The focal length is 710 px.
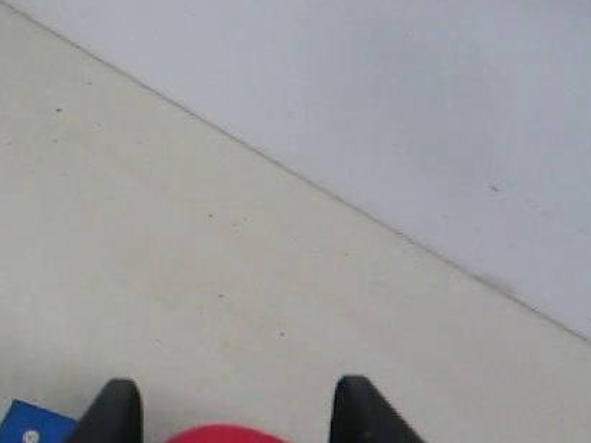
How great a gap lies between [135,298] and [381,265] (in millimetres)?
132

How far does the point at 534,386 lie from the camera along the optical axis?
0.325m

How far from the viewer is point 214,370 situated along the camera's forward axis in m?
0.343

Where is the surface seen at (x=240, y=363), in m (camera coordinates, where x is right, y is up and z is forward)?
(-0.027, -0.069, 0.344)

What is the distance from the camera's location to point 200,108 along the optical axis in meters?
0.447

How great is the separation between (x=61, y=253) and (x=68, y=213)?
1.22 inches

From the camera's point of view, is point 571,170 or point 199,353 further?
point 199,353

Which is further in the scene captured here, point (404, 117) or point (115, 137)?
point (115, 137)

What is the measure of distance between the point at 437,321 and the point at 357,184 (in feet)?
0.274

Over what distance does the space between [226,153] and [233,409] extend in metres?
0.171

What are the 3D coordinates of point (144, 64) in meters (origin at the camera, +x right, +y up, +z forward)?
(-0.098, 0.102, 0.455)

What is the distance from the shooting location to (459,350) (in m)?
0.339

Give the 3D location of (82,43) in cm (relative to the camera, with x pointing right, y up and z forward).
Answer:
(-15.3, 12.8, 50.4)

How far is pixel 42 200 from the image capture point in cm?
42.9

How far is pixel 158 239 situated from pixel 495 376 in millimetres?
192

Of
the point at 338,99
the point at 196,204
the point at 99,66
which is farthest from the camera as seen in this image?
the point at 99,66

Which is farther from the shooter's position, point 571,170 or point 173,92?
point 173,92

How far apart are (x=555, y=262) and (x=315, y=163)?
137 mm

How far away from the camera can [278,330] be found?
35.5 centimetres

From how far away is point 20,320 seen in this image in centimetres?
37.3

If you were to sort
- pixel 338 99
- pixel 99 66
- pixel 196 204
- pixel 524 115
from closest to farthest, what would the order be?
pixel 524 115, pixel 338 99, pixel 196 204, pixel 99 66

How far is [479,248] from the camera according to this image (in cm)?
34.9

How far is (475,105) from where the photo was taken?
28.3 centimetres
